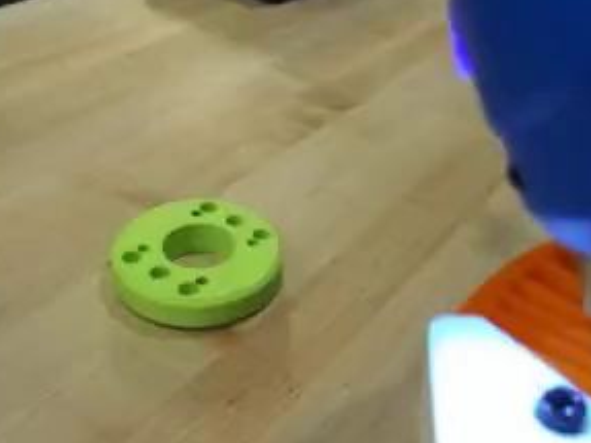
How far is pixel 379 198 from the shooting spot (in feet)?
1.61

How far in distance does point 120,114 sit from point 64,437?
0.904 ft

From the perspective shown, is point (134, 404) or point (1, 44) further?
point (1, 44)

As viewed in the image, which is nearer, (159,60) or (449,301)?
(449,301)

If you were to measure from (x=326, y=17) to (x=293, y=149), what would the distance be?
24.1 centimetres

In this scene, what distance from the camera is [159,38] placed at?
0.66 m

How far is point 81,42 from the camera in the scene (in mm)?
638

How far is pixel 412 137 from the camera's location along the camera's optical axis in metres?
0.56

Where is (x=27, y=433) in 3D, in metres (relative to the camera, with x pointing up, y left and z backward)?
(-0.090, 0.112, -0.336)

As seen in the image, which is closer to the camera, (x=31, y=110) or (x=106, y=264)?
(x=106, y=264)

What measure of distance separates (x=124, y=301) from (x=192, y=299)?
0.04 metres

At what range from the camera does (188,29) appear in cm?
67.6

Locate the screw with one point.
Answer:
[563, 411]

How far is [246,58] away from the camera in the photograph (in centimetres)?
63.7

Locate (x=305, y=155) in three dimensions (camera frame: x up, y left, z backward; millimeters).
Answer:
(46, -8, -527)

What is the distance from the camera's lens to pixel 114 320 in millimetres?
392

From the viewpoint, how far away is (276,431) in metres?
0.34

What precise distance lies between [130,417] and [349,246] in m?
0.16
